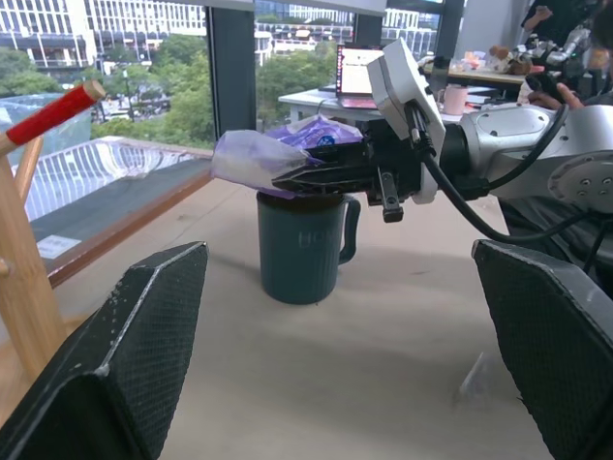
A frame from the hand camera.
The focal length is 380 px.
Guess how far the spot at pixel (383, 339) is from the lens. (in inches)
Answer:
12.3 inches
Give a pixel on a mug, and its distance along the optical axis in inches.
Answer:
(302, 251), 12.9 inches
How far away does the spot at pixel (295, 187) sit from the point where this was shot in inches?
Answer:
11.1 inches
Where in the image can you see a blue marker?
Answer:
I can't find the blue marker in this picture.
